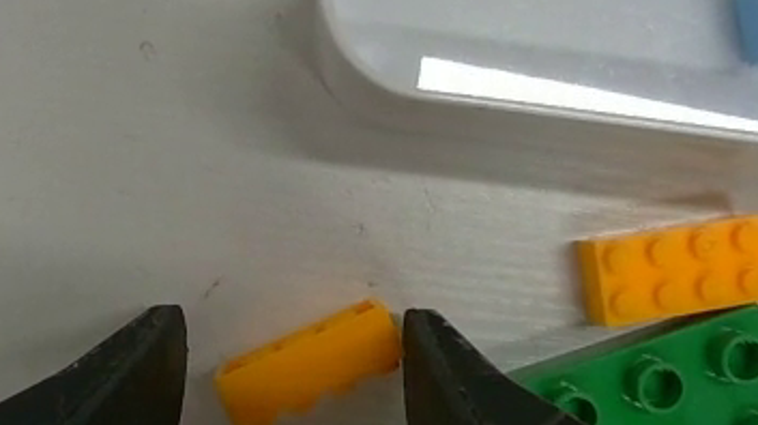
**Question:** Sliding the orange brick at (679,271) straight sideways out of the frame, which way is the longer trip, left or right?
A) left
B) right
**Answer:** A)

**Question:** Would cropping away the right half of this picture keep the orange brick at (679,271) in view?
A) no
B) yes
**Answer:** A)

